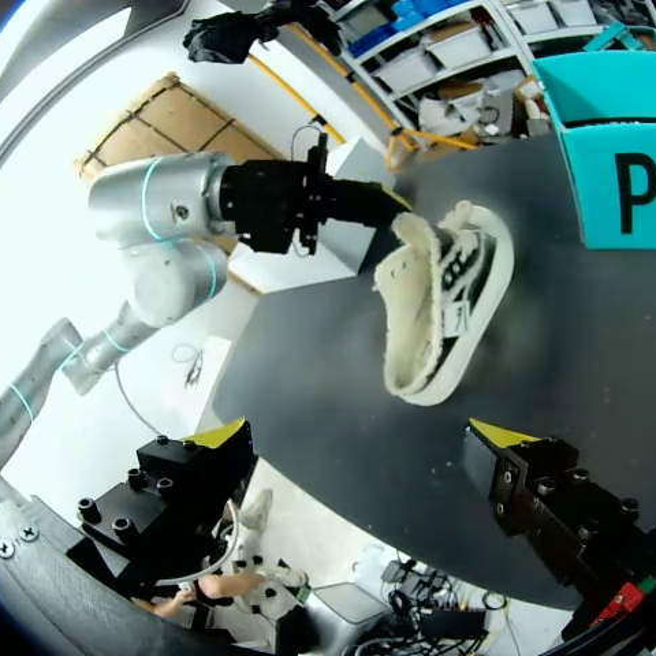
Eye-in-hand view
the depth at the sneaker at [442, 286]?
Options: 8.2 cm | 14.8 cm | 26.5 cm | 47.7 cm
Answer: 26.5 cm
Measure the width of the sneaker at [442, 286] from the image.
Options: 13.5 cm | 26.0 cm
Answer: 13.5 cm
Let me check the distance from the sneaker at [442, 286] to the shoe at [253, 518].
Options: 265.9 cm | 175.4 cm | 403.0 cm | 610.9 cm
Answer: 175.4 cm
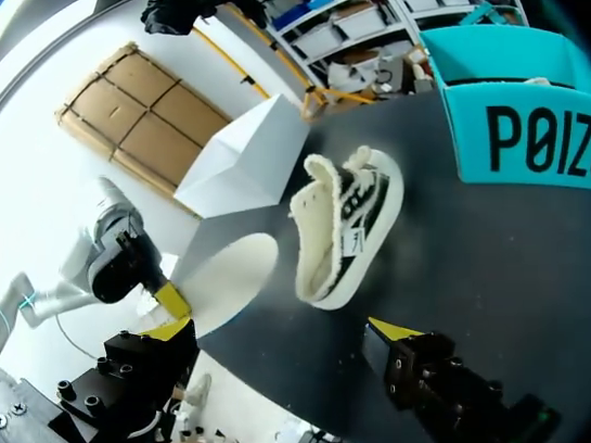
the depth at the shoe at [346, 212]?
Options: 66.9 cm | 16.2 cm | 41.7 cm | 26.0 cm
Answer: 26.0 cm
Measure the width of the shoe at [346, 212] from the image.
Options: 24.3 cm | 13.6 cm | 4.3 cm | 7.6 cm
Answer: 13.6 cm
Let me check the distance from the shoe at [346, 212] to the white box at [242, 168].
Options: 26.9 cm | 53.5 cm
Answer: 26.9 cm
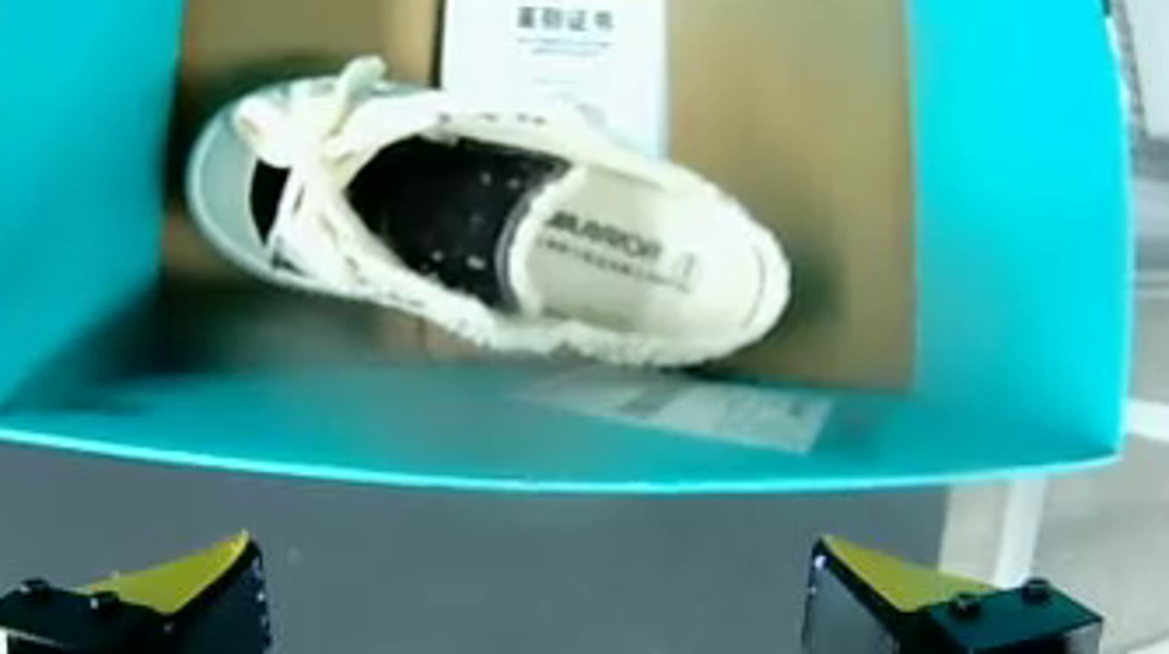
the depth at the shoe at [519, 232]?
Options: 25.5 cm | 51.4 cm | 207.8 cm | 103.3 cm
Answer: 25.5 cm
